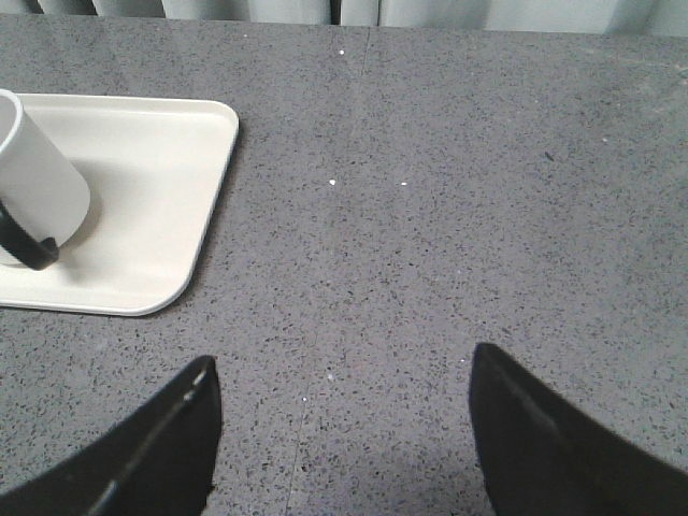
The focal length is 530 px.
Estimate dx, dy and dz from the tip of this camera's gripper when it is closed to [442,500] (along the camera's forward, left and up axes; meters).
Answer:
(0.168, -0.051, -0.104)

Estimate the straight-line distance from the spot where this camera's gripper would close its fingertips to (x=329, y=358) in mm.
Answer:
223

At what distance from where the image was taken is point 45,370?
1.107 feet

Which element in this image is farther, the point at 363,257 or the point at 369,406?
the point at 363,257

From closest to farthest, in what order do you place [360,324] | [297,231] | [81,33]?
[360,324] → [297,231] → [81,33]

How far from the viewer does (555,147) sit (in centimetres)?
44.6

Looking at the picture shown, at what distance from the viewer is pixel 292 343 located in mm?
343

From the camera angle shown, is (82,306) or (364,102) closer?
(82,306)

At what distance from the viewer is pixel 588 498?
2.52 inches

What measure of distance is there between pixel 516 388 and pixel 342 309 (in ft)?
0.878

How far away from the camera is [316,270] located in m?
0.377

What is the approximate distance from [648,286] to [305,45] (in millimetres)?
387

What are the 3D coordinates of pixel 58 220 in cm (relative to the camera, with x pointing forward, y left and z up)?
(37.8, 20.0, 1.7)

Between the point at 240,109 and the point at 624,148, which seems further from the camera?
the point at 240,109

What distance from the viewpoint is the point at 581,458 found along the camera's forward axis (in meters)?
0.071

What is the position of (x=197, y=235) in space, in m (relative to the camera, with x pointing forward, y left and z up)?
(0.396, 0.107, 0.007)

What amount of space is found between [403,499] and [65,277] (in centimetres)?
27.2

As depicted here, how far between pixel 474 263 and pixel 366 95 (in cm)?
20.9

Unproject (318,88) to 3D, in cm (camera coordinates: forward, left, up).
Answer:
(50.6, 2.1, 14.9)

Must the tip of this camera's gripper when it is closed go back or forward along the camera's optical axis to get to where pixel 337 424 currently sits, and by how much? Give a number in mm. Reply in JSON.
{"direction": "forward", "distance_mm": 194}

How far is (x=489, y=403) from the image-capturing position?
10.2 cm

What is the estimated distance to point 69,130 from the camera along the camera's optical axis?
1.562 feet

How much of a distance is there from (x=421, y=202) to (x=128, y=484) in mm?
362

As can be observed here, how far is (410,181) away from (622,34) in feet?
0.993

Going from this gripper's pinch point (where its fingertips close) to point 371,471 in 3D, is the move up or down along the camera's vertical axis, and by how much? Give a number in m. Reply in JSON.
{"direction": "down", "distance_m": 0.093}

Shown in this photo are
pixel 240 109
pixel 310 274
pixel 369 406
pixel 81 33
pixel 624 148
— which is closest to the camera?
pixel 369 406

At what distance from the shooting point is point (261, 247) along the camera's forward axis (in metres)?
0.391
